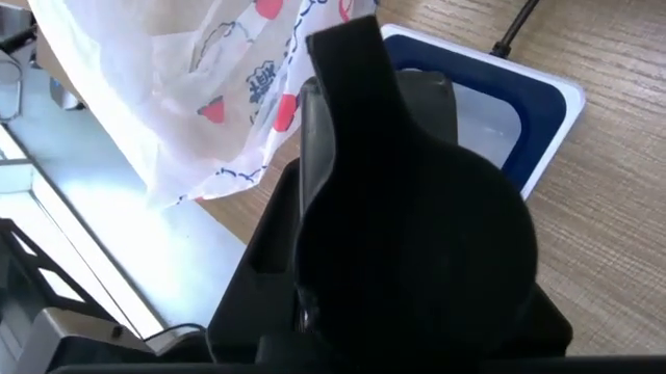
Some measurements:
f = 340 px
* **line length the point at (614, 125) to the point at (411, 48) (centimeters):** 10.7
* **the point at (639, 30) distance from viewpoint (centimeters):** 15.9
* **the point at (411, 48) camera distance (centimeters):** 15.9
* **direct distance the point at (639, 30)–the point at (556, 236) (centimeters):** 10.5
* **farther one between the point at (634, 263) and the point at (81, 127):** point at (81, 127)
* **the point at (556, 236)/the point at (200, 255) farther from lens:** point at (200, 255)
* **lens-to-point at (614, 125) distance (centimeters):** 16.6
